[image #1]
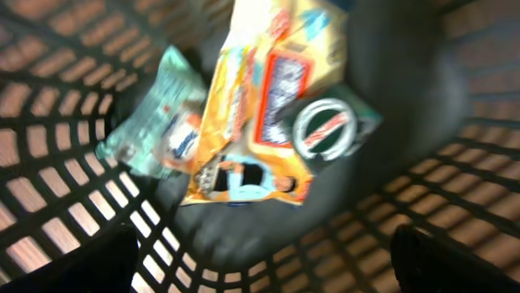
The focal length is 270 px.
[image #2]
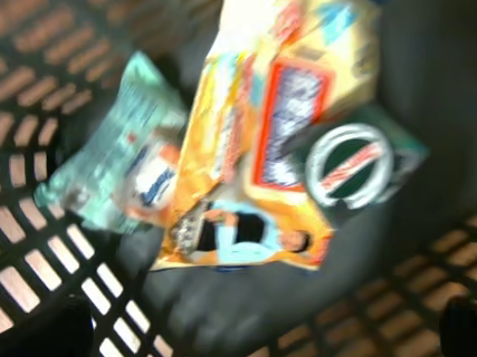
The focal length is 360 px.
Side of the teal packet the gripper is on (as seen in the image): right
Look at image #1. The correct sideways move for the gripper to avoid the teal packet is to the right.
